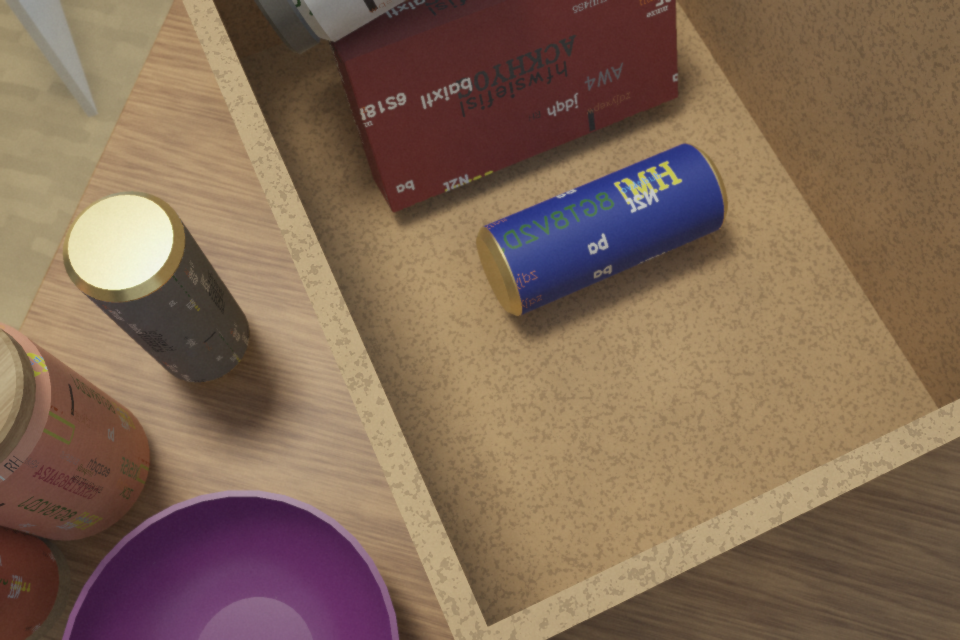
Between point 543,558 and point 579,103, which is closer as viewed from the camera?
point 543,558

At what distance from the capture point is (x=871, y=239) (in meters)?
0.512

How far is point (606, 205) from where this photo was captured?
1.638 feet

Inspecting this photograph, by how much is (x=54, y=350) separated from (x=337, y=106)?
0.220m

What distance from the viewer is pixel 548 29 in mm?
500

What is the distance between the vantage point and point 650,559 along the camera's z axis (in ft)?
0.910

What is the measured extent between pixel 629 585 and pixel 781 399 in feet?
0.902

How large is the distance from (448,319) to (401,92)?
5.06 inches

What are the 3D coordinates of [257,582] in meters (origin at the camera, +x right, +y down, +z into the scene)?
(-0.115, 0.135, 0.482)

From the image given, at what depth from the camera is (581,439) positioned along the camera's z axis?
20.09 inches

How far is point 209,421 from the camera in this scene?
20.30 inches

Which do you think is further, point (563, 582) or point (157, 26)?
point (157, 26)

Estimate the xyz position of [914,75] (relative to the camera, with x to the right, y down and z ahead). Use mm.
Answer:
(199, -112, 427)

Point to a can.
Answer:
[156,285]

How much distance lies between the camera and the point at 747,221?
0.555 metres

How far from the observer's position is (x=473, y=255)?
0.547m

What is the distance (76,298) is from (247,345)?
0.351ft

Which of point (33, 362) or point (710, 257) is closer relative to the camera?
point (33, 362)
